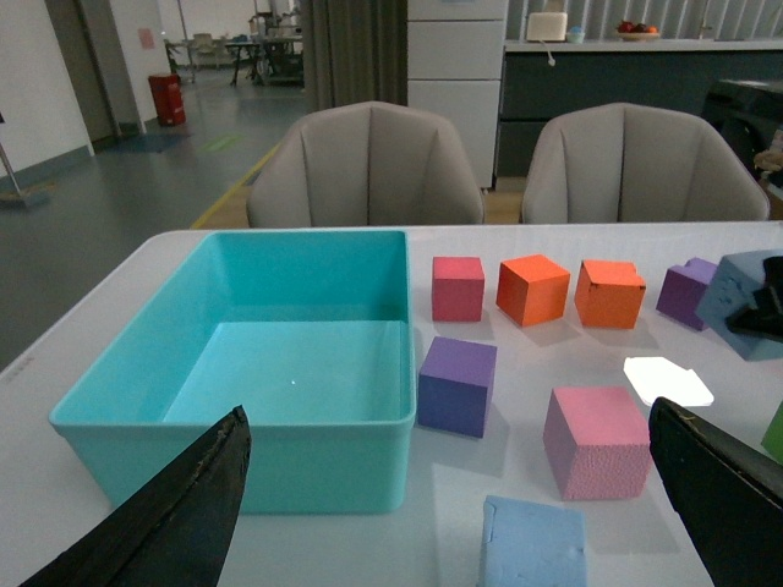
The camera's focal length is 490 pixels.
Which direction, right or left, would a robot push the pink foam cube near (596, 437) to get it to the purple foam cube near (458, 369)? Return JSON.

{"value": "left"}

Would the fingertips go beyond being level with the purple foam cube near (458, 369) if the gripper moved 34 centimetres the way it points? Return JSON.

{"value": true}

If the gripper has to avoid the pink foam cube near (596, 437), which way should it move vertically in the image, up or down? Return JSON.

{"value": "up"}

